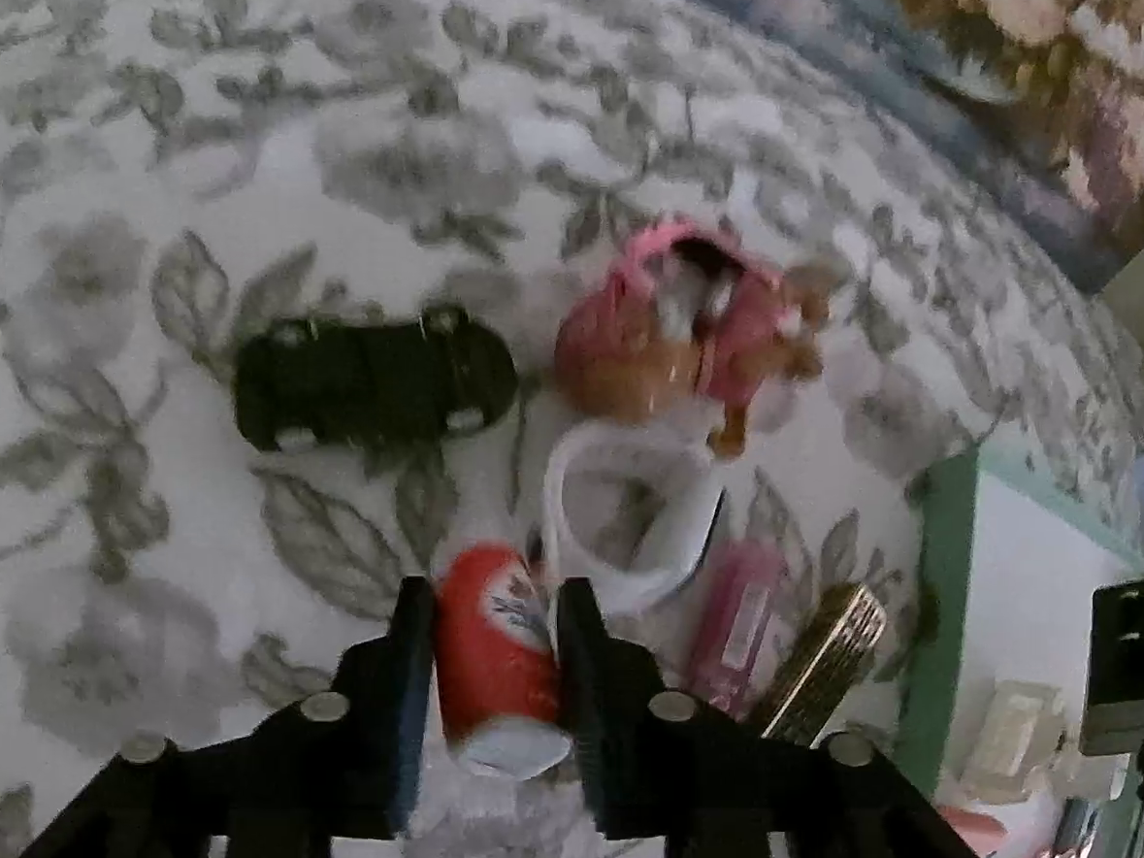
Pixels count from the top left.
physical length of the black toy car at (310,382)	8 cm
width (the black toy car at (310,382))	3 cm
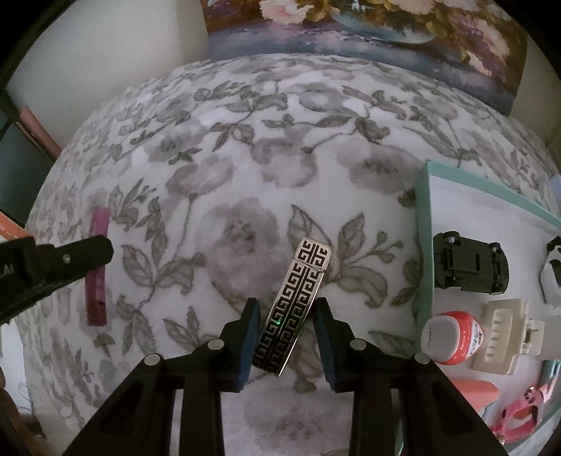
width (the patterned lighter at (283,325))	2 cm
